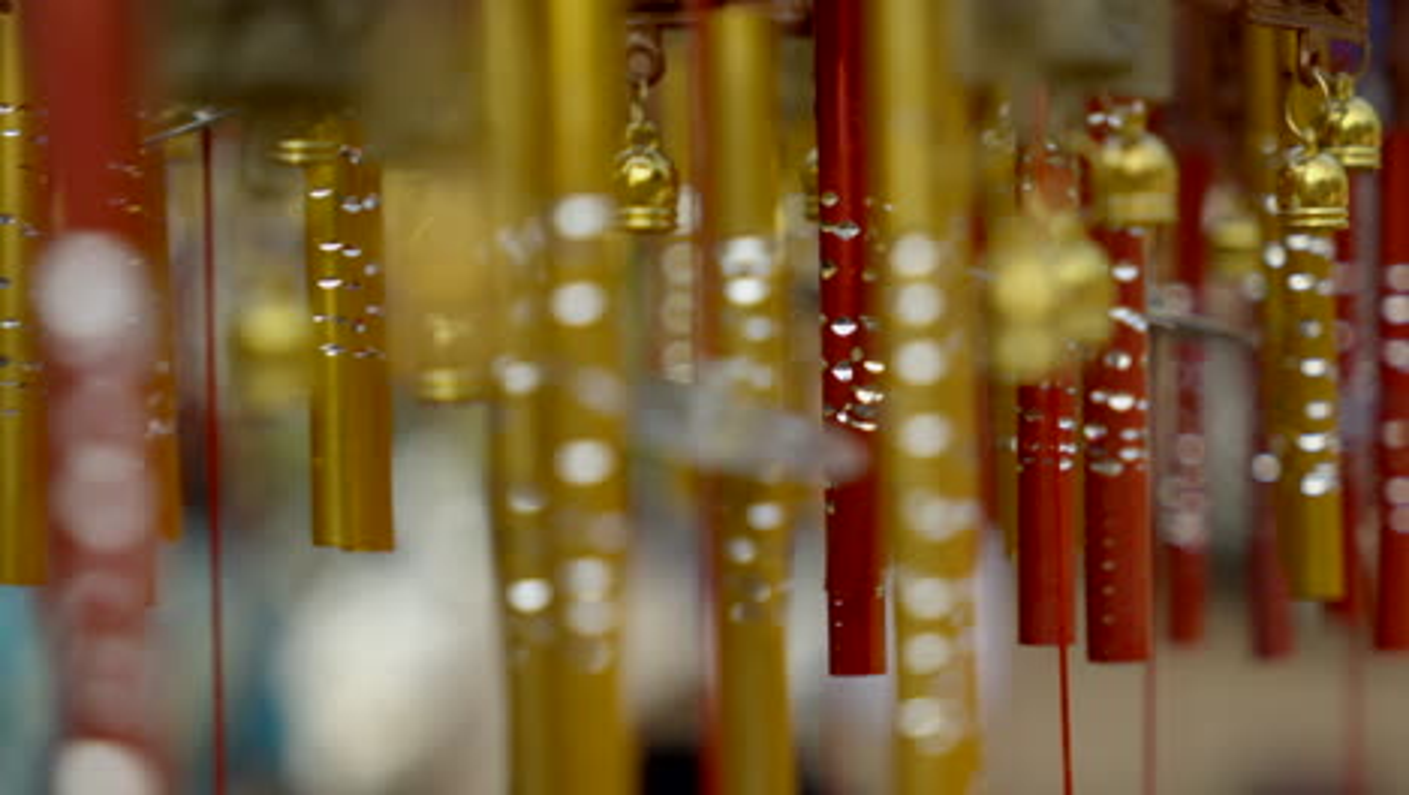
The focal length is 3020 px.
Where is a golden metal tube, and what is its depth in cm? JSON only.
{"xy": [326, 335], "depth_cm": 58.0}
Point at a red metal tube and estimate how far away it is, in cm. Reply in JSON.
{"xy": [1049, 453], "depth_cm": 63.3}
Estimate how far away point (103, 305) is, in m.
0.435
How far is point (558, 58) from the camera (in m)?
0.457
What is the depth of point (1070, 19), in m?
0.519
